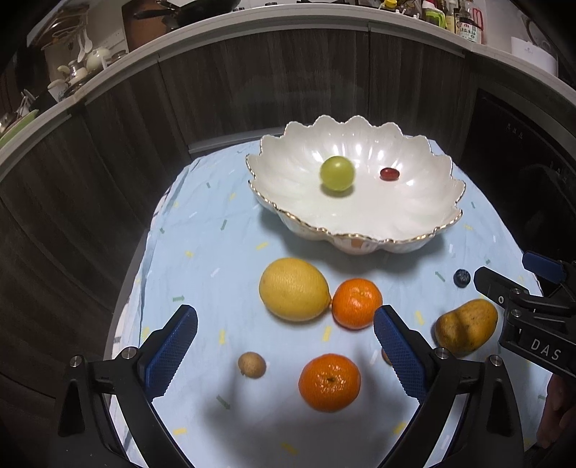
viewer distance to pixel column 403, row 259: 227 mm
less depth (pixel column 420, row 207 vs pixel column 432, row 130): pixel column 420, row 207
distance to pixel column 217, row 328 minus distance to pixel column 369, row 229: -55 mm
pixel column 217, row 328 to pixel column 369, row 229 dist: 202 mm
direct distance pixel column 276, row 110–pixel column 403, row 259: 553 mm
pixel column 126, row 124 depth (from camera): 516 mm
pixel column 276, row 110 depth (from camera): 560 mm
